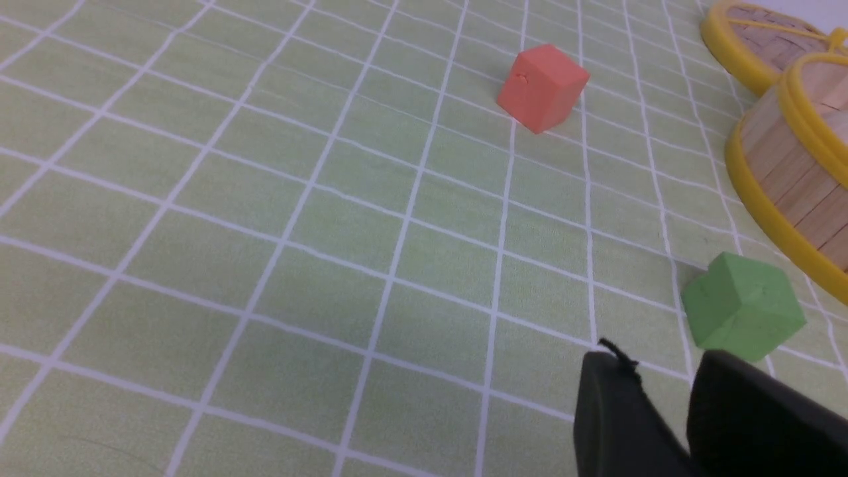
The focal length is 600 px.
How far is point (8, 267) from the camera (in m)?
0.22
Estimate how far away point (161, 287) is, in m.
0.23
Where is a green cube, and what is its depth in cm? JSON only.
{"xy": [742, 307], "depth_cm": 28.1}
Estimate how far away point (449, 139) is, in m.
0.35
